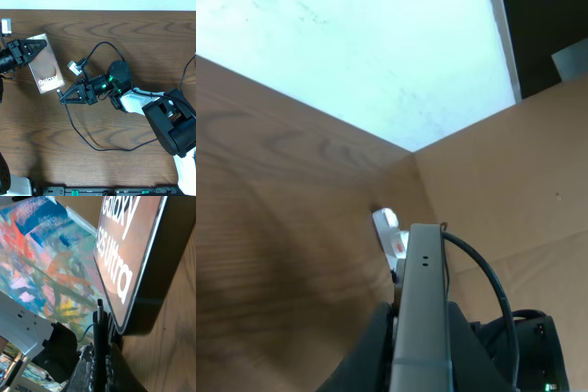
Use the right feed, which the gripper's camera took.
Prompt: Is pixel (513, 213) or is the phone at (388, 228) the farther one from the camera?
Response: Pixel (513, 213)

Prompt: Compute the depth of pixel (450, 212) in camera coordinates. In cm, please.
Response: 107.9 centimetres

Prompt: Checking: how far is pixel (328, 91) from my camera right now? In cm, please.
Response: 63.9 centimetres

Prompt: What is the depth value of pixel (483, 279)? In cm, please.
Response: 104.1 centimetres

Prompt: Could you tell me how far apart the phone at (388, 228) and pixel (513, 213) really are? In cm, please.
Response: 45.7 centimetres

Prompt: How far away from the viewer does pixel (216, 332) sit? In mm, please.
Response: 336 millimetres

